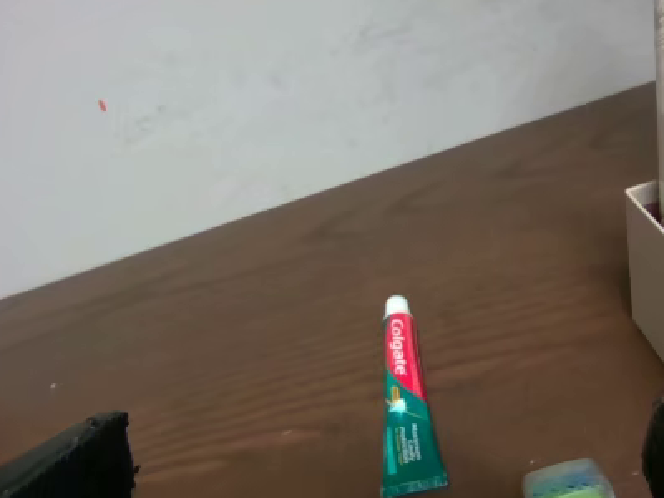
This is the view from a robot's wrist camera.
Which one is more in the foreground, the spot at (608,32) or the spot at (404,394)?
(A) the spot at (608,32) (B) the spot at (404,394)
B
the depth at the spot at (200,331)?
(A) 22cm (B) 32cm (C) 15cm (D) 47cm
D
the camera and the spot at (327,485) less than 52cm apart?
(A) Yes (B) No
A
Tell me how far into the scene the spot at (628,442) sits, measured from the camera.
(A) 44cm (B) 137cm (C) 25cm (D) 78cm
C
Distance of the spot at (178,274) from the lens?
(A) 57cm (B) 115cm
A
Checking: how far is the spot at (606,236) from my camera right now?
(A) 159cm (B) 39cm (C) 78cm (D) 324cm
B
